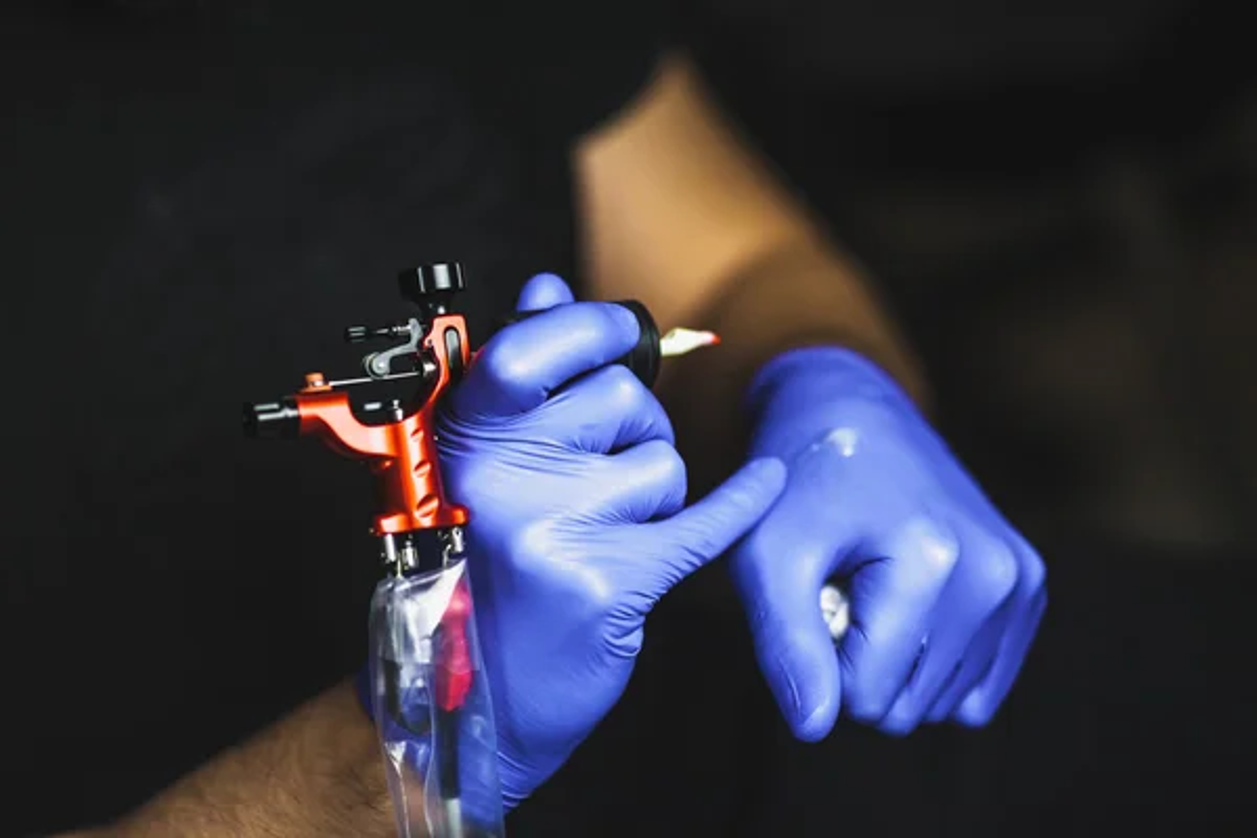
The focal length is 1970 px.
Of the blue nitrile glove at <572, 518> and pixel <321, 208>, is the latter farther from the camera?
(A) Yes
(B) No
(A)

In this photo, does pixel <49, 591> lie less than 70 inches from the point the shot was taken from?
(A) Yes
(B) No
(A)

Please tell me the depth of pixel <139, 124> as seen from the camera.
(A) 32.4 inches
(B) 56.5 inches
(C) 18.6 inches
(A)

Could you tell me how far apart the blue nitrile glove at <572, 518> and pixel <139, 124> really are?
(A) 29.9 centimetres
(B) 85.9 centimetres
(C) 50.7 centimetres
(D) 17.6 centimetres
(A)

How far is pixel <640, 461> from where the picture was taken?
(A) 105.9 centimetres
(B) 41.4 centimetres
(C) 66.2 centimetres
(C)

